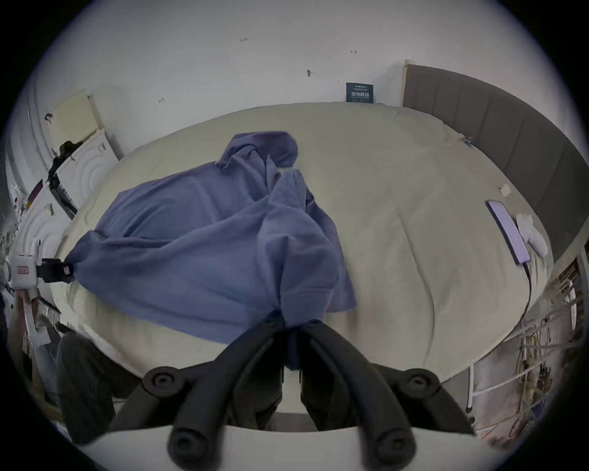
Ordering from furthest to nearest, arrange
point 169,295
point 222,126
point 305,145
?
point 222,126 > point 305,145 > point 169,295

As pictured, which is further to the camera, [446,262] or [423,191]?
[423,191]

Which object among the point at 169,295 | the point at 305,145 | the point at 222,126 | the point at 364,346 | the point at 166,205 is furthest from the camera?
the point at 222,126

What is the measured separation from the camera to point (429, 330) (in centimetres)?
13.2

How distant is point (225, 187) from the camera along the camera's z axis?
26.4 centimetres

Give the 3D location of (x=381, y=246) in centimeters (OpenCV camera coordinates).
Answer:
(10.6, 1.3, 19.6)

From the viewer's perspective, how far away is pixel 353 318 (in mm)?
154

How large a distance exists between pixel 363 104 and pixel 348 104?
90 mm

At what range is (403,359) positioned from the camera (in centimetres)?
12.2

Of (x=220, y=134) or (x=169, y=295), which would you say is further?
(x=220, y=134)

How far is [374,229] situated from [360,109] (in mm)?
693

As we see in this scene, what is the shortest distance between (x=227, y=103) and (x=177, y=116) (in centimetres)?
38.1

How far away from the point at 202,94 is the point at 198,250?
1.16 metres

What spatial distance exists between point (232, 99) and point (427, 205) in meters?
1.15

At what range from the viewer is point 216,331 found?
0.15m

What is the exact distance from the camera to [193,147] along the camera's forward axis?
0.48 metres

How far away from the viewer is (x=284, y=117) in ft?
1.83

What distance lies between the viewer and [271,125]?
49.8cm

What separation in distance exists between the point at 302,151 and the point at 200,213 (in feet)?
0.79

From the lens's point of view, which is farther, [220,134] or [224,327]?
[220,134]

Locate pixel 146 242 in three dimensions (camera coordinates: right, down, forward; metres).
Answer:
(-0.224, 0.010, 0.200)

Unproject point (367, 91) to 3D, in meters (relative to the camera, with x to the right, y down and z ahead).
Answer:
(0.449, -0.893, 0.772)

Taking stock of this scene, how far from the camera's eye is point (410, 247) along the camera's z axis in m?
0.19
